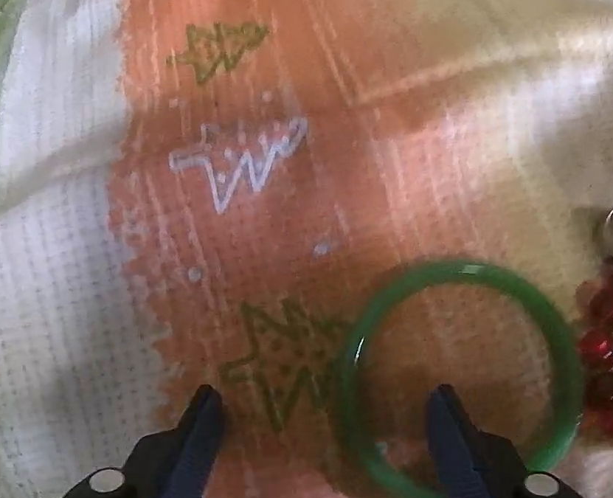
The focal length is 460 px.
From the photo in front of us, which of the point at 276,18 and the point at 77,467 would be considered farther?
the point at 276,18

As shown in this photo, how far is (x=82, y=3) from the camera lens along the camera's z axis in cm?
18.7

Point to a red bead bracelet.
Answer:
[597,345]

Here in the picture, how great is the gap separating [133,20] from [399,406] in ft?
0.628

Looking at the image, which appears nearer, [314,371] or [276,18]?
[314,371]

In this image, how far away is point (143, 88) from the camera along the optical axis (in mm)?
164

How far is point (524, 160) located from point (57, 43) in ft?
0.681

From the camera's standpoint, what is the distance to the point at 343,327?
12.5 cm

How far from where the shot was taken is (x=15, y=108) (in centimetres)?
16.6

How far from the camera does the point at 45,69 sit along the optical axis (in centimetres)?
17.3

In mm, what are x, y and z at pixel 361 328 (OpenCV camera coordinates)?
(15, 22, 125)

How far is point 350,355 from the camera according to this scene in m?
0.122

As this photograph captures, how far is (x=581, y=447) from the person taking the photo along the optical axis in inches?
4.19

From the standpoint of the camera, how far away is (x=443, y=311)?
0.125 m

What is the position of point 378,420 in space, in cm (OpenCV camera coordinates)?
(1.9, 4.7, 11.7)

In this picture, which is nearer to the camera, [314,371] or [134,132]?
[314,371]

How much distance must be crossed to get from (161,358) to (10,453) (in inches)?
2.59

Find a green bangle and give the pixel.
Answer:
(463, 271)

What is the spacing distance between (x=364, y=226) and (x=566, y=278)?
6.6cm
